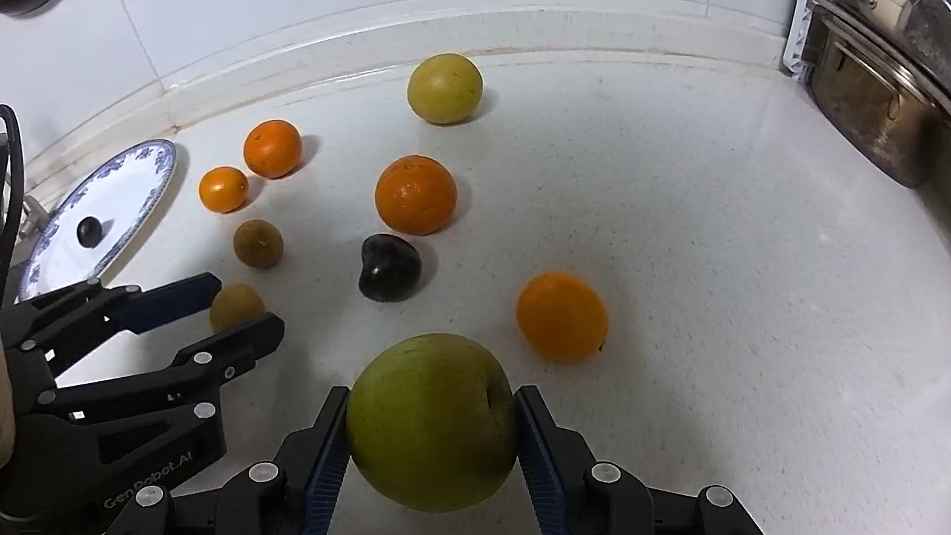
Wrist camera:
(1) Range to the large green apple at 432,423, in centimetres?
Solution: 8.8 centimetres
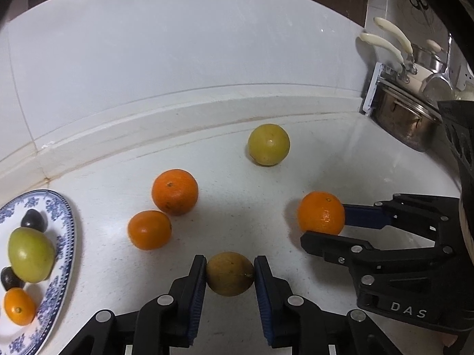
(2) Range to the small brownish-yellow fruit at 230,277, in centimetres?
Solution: 10.3 centimetres
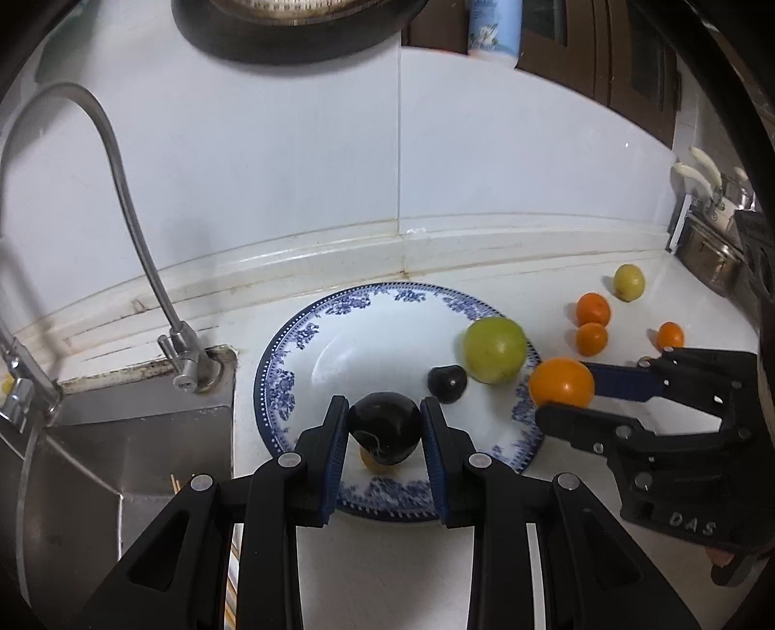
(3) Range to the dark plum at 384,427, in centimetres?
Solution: 10.6 centimetres
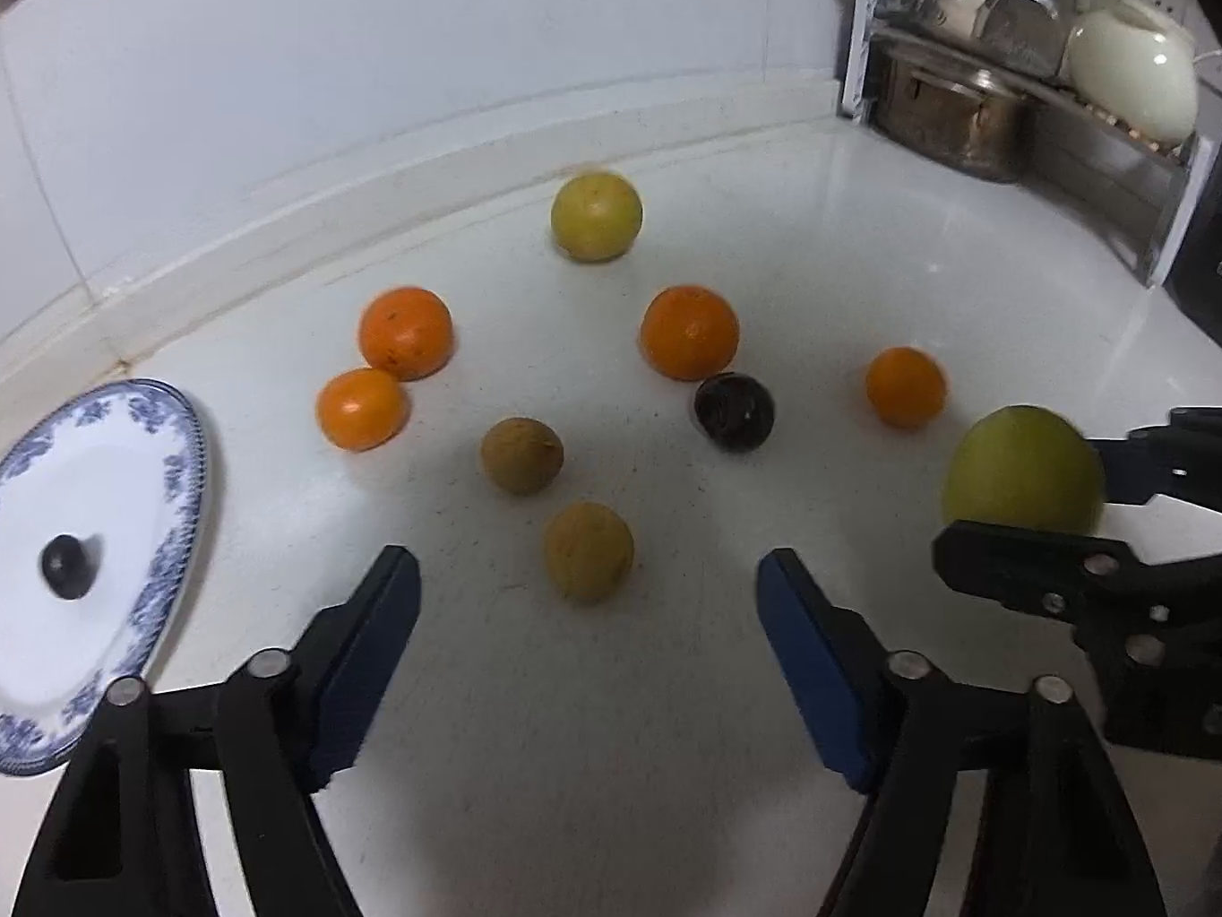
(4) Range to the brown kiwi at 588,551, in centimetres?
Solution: 15.2 centimetres
